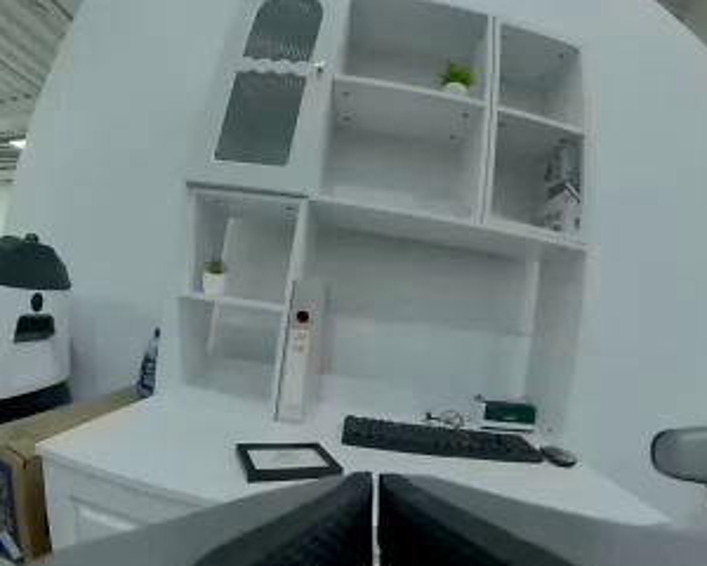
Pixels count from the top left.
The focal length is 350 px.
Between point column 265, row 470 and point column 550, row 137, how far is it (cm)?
~103.7 cm
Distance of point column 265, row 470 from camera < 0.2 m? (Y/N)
N.
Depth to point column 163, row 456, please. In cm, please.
About 48.6 cm from the camera.
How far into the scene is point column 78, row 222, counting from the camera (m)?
Its depth is about 1.180 m.
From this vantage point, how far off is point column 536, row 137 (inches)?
Close to 35.1 in.
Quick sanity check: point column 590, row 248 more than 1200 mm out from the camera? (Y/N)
N.
